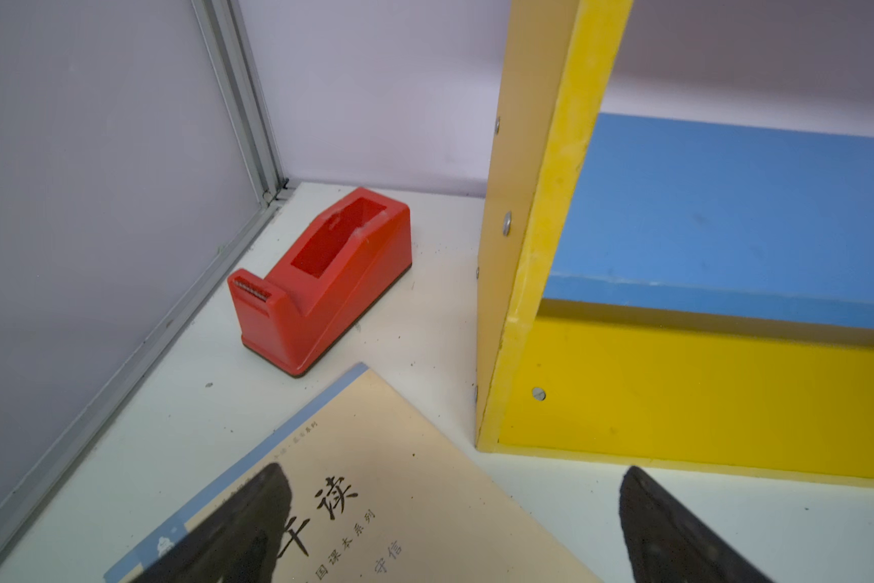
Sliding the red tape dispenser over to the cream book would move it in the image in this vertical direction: down.
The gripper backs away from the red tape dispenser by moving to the right.
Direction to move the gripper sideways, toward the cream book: left.
